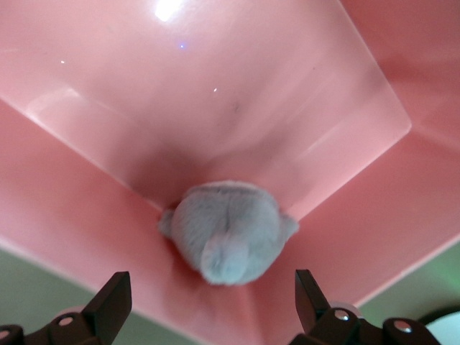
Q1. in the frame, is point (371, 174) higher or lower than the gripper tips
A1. higher

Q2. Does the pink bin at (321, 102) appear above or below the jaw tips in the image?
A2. above

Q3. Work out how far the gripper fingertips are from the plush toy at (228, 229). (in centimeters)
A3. 3.7

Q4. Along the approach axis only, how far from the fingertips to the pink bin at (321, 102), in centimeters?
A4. 7.8

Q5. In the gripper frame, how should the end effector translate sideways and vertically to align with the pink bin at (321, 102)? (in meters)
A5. 0.086 to the right, 0.110 up

